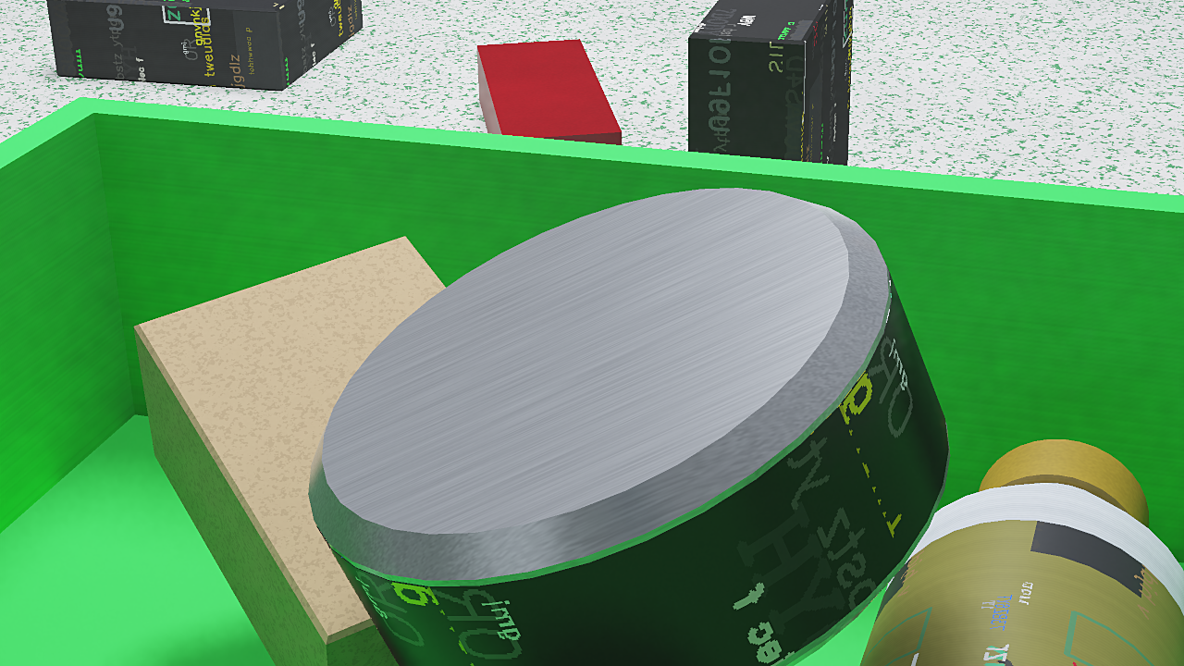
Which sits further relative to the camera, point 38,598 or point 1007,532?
point 38,598

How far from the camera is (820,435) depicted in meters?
0.236

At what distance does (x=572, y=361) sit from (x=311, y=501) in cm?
4.1

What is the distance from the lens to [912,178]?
14.48 inches

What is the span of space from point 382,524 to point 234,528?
3.10 inches

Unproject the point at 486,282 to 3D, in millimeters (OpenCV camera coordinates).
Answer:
(-16, -8, 293)

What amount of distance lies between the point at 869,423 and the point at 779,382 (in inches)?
0.54

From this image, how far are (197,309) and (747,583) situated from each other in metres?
0.140

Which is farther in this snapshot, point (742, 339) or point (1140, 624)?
point (1140, 624)

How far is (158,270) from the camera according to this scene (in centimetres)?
42.5

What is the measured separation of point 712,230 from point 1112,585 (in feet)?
0.258

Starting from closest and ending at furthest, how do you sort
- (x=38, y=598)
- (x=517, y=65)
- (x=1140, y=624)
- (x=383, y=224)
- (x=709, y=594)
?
(x=709, y=594) < (x=1140, y=624) < (x=38, y=598) < (x=383, y=224) < (x=517, y=65)

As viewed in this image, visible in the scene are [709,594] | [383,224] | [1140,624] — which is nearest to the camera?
[709,594]

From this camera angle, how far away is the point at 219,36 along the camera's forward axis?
66.0 cm

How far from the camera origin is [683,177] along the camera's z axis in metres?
0.377

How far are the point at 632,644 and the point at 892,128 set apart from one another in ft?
1.323

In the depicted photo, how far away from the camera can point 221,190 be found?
1.348ft

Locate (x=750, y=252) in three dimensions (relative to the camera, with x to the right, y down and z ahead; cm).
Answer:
(2.2, -1.1, 26.8)

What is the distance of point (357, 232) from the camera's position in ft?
1.329

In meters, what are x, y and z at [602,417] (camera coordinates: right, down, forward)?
(0.001, 0.011, 0.247)

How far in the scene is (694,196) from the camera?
0.289 meters

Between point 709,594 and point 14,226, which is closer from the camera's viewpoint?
point 709,594

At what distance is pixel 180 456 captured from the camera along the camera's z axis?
33.8cm
